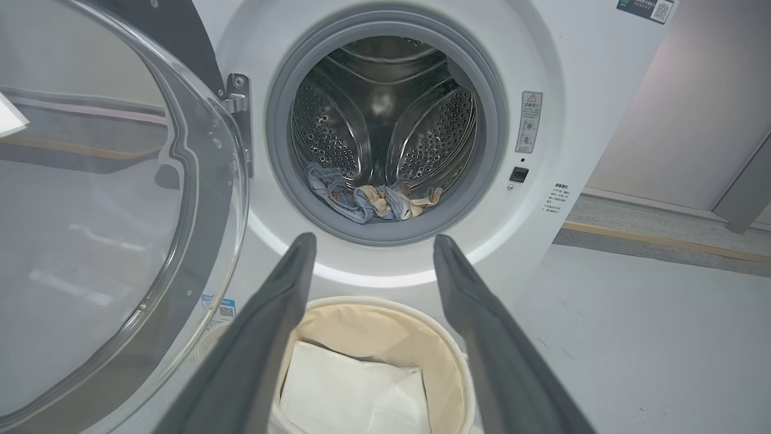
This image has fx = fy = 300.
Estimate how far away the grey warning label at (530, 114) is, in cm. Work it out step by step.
True size ≈ 8.0 cm
Endpoints: (525, 152), (533, 92)
Apparent size = √((533 - 525)² + (152 - 92)²) = 61 px
Depth = focal length · true size / apparent size = 300 · 8.0 / 61 = 39.3 cm
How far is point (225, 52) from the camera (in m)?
0.351
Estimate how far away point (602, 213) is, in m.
1.279
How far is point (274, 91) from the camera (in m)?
0.385
